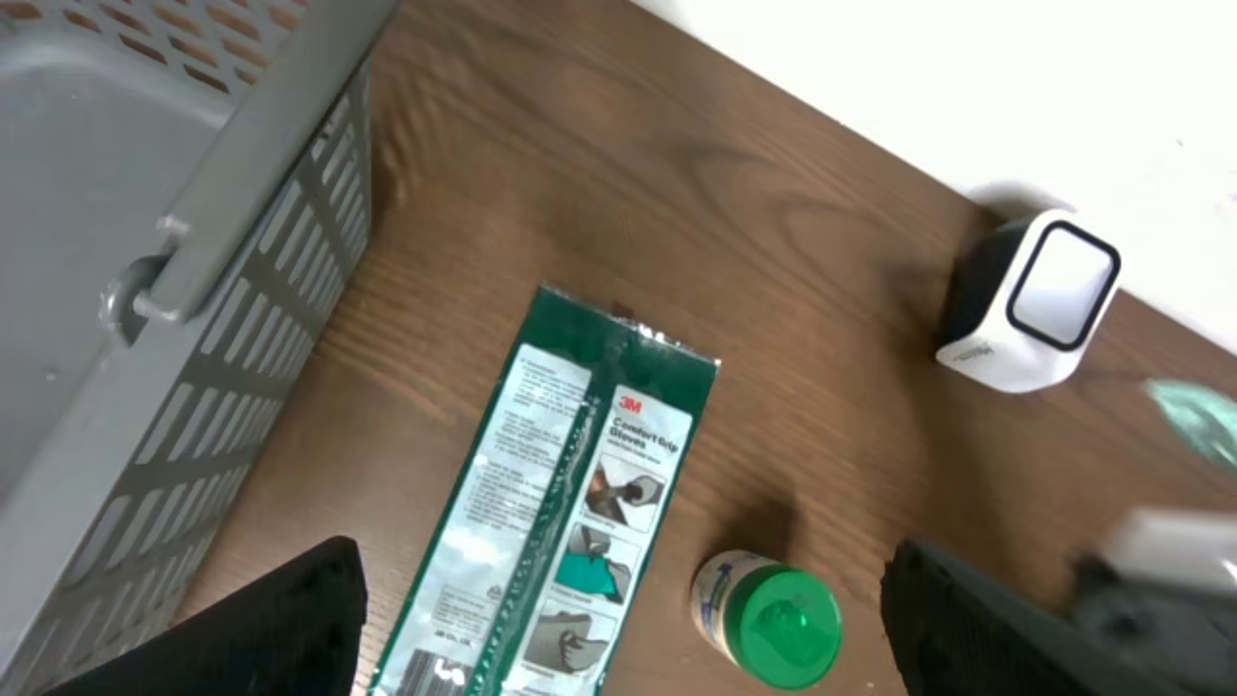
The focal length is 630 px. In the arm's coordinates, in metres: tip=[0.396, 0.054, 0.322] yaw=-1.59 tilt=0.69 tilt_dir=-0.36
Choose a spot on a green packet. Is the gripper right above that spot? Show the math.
Green packet: pixel (534, 563)
Going straight down, the gripper lands at: (483, 493)
Gap right in the image ≈ 0.034 m
Gap up in the image ≈ -0.042 m
Image right, in the arm's axes = (cos(yaw), sin(yaw)) = (cos(-1.59), sin(-1.59)) = (-0.019, -1.000)
Image up, in the arm's axes = (-sin(yaw), cos(yaw)) = (1.000, -0.019)
Move = gap right · image right + gap up · image up = 0.034 · (-0.019, -1.000) + (-0.042) · (1.000, -0.019) = (-0.043, -0.033) m
Target = tip + move = (0.396, 0.054) + (-0.043, -0.033) = (0.353, 0.021) m
Distance to move = √((-0.043)² + (-0.033)²) = 0.054 m
Lined up (within 0.02 m)? 0.054 ≥ 0.02, so no
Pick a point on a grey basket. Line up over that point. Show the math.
Grey basket: pixel (186, 202)
Going straight down, the gripper lands at: (483, 493)
Gap right in the image ≈ -0.084 m
Gap up in the image ≈ 0.071 m
Image right, in the arm's axes = (cos(yaw), sin(yaw)) = (cos(-1.59), sin(-1.59)) = (-0.019, -1.000)
Image up, in the arm's axes = (-sin(yaw), cos(yaw)) = (1.000, -0.019)
Move = gap right · image right + gap up · image up = -0.084 · (-0.019, -1.000) + 0.071 · (1.000, -0.019) = (0.073, 0.083) m
Target = tip + move = (0.396, 0.054) + (0.073, 0.083) = (0.469, 0.137) m
Distance to move = √(0.073² + 0.083²) = 0.111 m
Lined up before the move (within 0.02 m)? 0.111 ≥ 0.02, so no
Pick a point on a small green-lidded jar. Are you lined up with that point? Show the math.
Small green-lidded jar: pixel (766, 611)
Going straight down, the gripper lands at: (483, 493)
Gap right in the image ≈ 0.157 m
Gap up in the image ≈ -0.063 m
Image right, in the arm's axes = (cos(yaw), sin(yaw)) = (cos(-1.59), sin(-1.59)) = (-0.019, -1.000)
Image up, in the arm's axes = (-sin(yaw), cos(yaw)) = (1.000, -0.019)
Move = gap right · image right + gap up · image up = 0.157 · (-0.019, -1.000) + (-0.063) · (1.000, -0.019) = (-0.066, -0.156) m
Target = tip + move = (0.396, 0.054) + (-0.066, -0.156) = (0.330, -0.102) m
Distance to move = √((-0.066)² + (-0.156)²) = 0.169 m
Lined up (within 0.02 m)? 0.169 ≥ 0.02, so no
